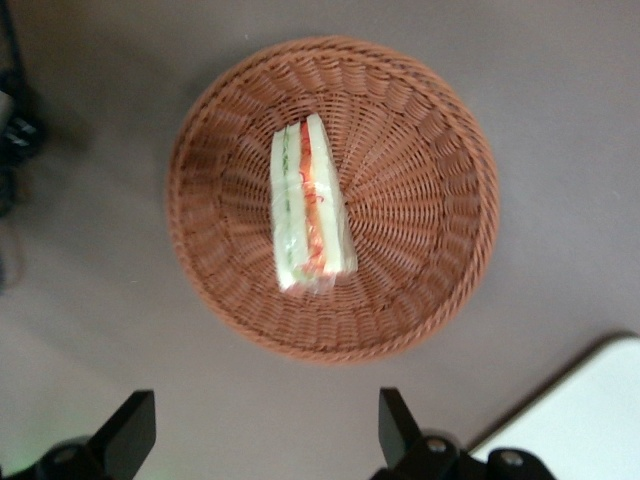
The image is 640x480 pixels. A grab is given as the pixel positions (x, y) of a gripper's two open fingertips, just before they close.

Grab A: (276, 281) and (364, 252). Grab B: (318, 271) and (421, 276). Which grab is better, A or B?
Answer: A

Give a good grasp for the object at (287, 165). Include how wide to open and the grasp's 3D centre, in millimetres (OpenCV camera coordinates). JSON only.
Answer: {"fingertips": [[257, 240], [356, 211]], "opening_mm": 81, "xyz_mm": [-13, -14, 300]}

